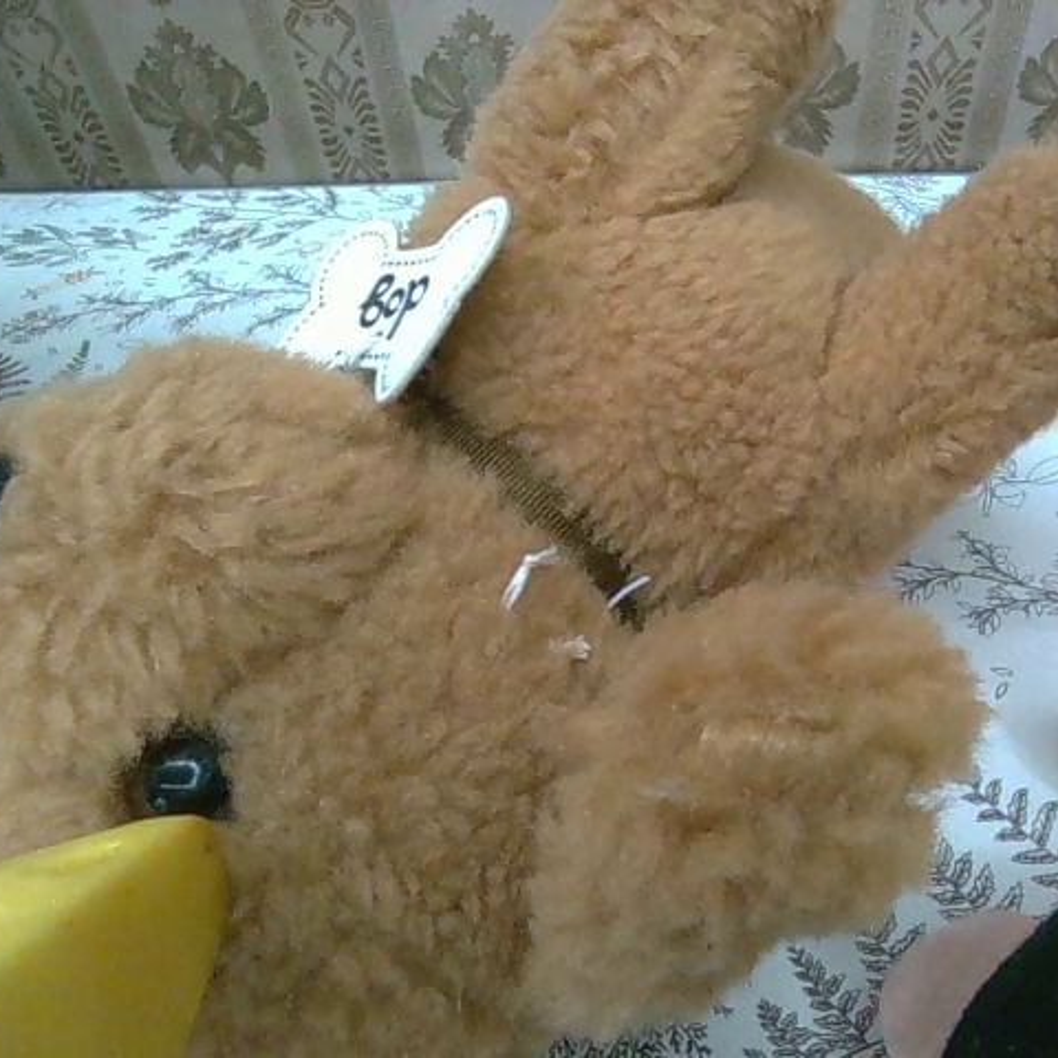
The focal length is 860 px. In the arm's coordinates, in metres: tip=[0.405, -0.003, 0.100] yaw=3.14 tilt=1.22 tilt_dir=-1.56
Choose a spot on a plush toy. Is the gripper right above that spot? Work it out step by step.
Plush toy: pixel (536, 693)
Where the gripper would land: (654, 856)
Gap right in the picture ≈ -0.015 m
Gap up in the picture ≈ 0.024 m
Picture right, in the arm's axes = (cos(yaw), sin(yaw)) = (cos(3.14), sin(3.14)) = (-1.000, 0.002)
Picture up, in the arm's axes = (-sin(yaw), cos(yaw)) = (-0.002, -1.000)
Move = gap right × picture right + gap up × picture up = -0.015 × (-1.000, 0.002) + 0.024 × (-0.002, -1.000) = (0.015, -0.024) m
Goal = tip + move = (0.405, -0.003) + (0.015, -0.024) = (0.420, -0.027) m
Length of the move = √(0.015² + (-0.024)²) = 0.028 m
Lined up (within 0.02 m)? 0.028 ≥ 0.02, so no
